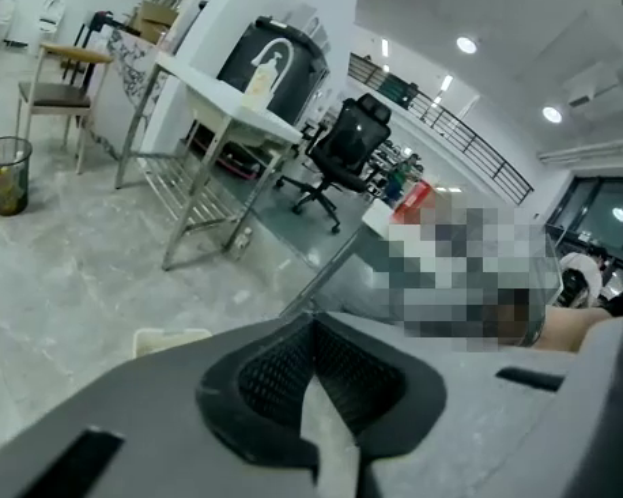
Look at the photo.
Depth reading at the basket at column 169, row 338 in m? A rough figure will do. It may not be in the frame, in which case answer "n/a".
0.6m
